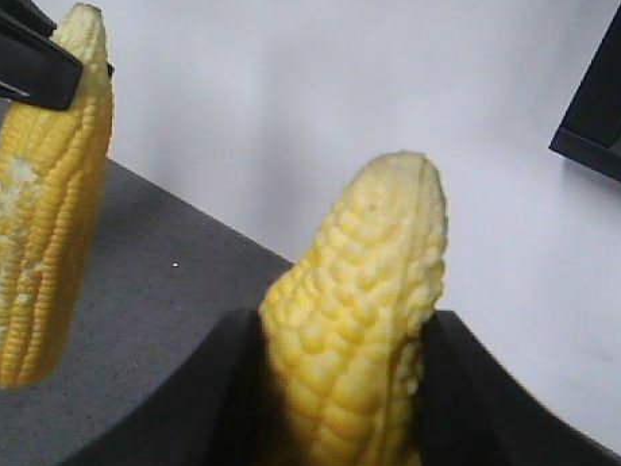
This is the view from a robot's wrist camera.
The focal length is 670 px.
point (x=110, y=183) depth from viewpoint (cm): 81
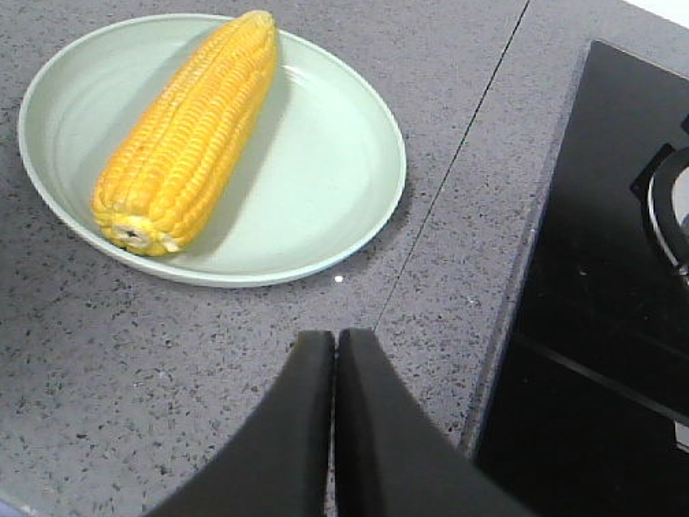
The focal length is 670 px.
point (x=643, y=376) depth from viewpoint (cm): 34
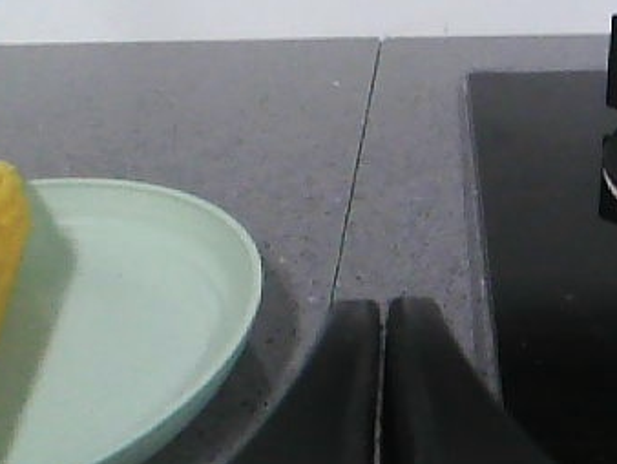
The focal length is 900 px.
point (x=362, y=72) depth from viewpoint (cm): 56
